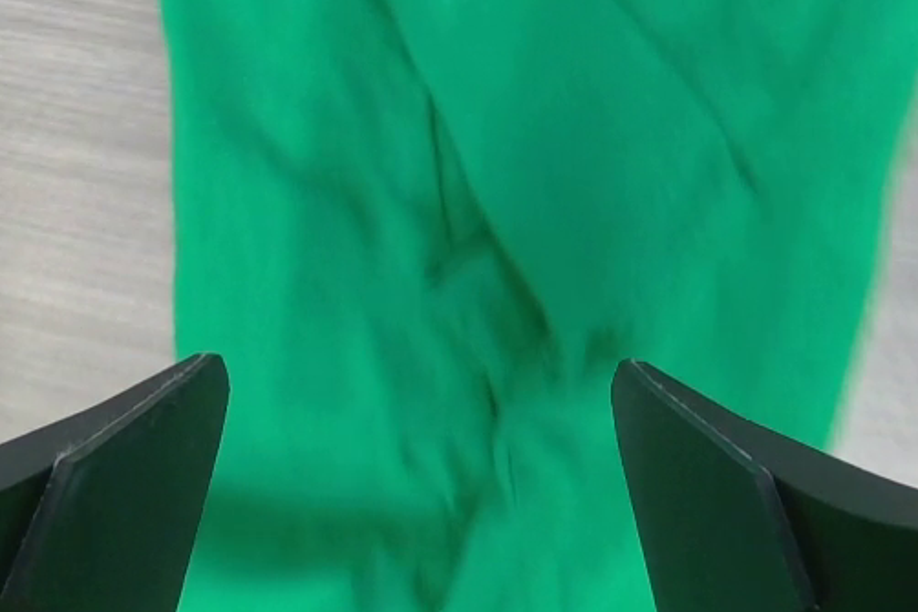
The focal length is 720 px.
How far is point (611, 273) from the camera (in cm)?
21.0
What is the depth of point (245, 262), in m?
0.230
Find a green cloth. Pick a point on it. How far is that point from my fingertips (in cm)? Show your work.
Where the fingertips would meet: at (413, 374), depth ≈ 14.9 cm
Green cloth: at (536, 116), depth ≈ 20.7 cm
Forward = object depth - fingertip depth = 20.7 - 14.9 = 5.8 cm
Right of the fingertips ≈ 3.4 cm
Down from the fingertips ≈ -6.8 cm
Distance = √(forward² + right² + down²) = √(5.8² + 3.4² + (-6.8)²) = 9.6 cm
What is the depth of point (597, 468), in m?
0.219
